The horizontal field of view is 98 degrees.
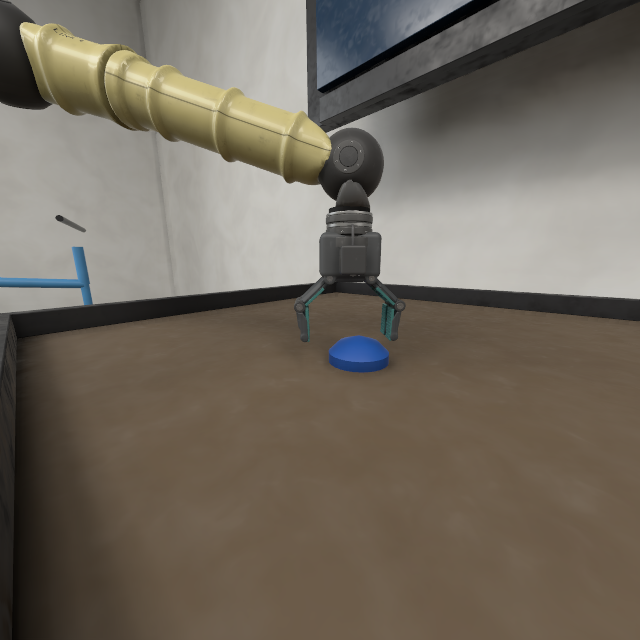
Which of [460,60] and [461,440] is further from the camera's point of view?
[460,60]

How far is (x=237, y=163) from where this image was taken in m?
2.038

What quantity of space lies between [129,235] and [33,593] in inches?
137.65

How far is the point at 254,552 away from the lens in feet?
0.478

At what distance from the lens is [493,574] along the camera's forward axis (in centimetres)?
13.5

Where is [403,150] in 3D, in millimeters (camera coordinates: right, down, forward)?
(365, -741, 1202)

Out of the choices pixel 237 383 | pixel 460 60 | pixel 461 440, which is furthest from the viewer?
pixel 460 60

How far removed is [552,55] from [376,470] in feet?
4.322

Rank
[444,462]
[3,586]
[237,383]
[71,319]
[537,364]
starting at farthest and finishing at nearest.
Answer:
[71,319] > [537,364] > [237,383] > [444,462] > [3,586]

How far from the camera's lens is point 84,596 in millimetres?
127

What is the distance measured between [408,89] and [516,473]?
3.321 ft

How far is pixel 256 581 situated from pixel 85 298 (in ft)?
5.592

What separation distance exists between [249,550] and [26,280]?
1734 millimetres

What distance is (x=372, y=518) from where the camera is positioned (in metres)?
0.164

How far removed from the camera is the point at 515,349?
0.463m

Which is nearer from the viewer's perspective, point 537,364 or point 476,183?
point 537,364

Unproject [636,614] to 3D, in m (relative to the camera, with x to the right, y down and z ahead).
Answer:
(0.137, 0.128, 0.119)

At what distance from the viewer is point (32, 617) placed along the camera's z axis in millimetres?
120

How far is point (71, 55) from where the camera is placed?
337 mm

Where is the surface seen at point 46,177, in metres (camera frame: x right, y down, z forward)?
(-2.391, -1.246, 2.403)

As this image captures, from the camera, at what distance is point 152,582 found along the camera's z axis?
0.435 ft

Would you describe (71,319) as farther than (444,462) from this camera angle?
Yes

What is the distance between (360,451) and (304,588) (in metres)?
0.102
